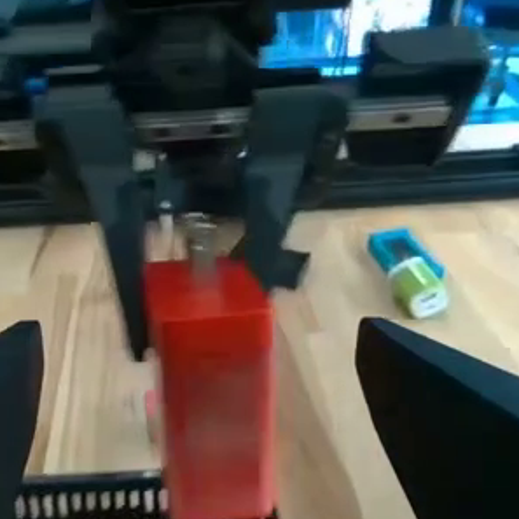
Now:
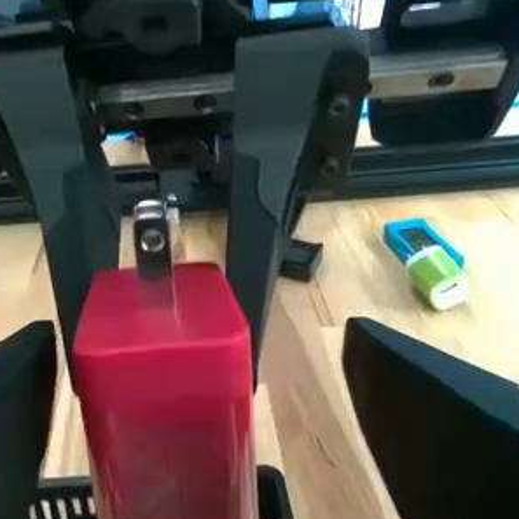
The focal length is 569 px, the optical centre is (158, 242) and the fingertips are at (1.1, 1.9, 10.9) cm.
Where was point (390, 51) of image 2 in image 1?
[364, 96]
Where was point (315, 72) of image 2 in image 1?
[312, 117]
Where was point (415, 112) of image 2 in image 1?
[382, 140]
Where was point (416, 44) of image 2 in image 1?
[384, 91]
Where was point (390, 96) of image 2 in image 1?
[363, 130]
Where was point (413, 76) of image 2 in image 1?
[381, 115]
